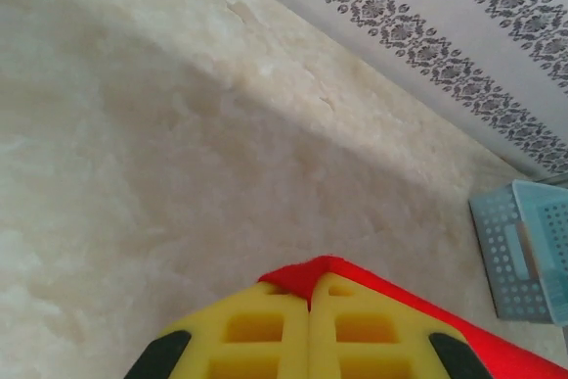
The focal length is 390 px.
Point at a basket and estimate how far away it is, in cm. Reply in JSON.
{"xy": [542, 241], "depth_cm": 75.8}
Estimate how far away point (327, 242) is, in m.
0.422
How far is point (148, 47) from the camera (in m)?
0.365
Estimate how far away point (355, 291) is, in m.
0.080
